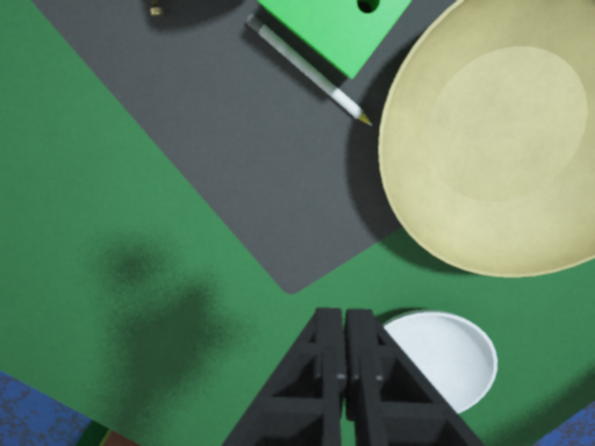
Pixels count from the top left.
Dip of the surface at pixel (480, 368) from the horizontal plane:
59°
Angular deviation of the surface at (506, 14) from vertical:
50°
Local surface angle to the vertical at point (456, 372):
50°
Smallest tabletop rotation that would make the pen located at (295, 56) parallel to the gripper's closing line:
38°
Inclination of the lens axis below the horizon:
68°
